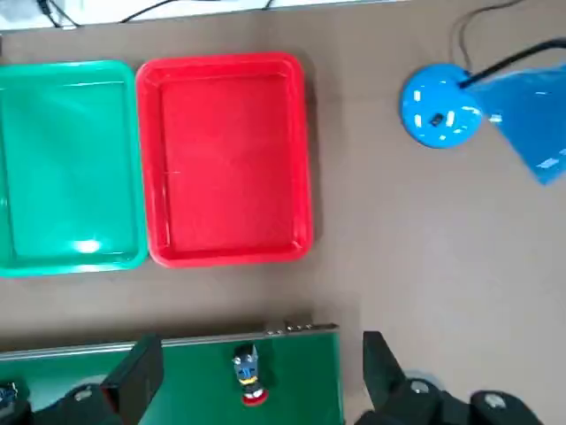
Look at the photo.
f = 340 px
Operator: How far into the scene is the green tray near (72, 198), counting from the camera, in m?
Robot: The green tray near (72, 198) sits about 0.569 m away.
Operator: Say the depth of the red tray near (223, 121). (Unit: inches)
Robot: The depth is 22.4 in.
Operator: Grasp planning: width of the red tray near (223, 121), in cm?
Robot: Something like 26.0 cm.
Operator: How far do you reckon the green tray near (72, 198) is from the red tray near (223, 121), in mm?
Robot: I get 284 mm.
